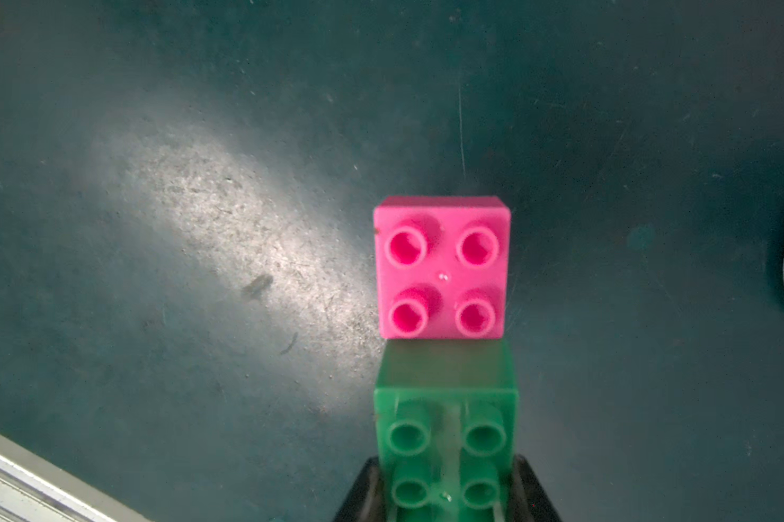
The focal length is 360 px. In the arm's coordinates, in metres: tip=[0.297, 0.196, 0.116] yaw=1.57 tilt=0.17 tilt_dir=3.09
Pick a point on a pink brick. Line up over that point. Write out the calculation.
Pink brick: at (440, 237)
Going straight down, the gripper lands at: (433, 481)
Offset right in the image ≈ 0.001 m
Offset up in the image ≈ 0.061 m
Image right, in the arm's axes = (cos(yaw), sin(yaw)) = (cos(1.57), sin(1.57)) = (0.001, 1.000)
Image up, in the arm's axes = (-sin(yaw), cos(yaw)) = (-1.000, 0.001)
Move = offset right * image right + offset up * image up = 0.001 * (0.001, 1.000) + 0.061 * (-1.000, 0.001) = (-0.061, 0.001) m
Goal = tip + move = (0.297, 0.196) + (-0.061, 0.001) = (0.236, 0.197) m
Distance to move = sqrt((-0.061)^2 + 0.001^2) = 0.061 m
Lined up before moving (within 0.02 m)? 0.061 >= 0.02, so no
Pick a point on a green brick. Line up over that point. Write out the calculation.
Green brick: at (447, 396)
Going straight down, the gripper lands at: (433, 481)
Offset right in the image ≈ 0.003 m
Offset up in the image ≈ 0.030 m
Image right, in the arm's axes = (cos(yaw), sin(yaw)) = (cos(1.57), sin(1.57)) = (0.001, 1.000)
Image up, in the arm's axes = (-sin(yaw), cos(yaw)) = (-1.000, 0.001)
Move = offset right * image right + offset up * image up = 0.003 * (0.001, 1.000) + 0.030 * (-1.000, 0.001) = (-0.030, 0.003) m
Goal = tip + move = (0.297, 0.196) + (-0.030, 0.003) = (0.267, 0.199) m
Distance to move = sqrt((-0.030)^2 + 0.003^2) = 0.030 m
Lined up before moving (within 0.02 m)? 0.030 >= 0.02, so no
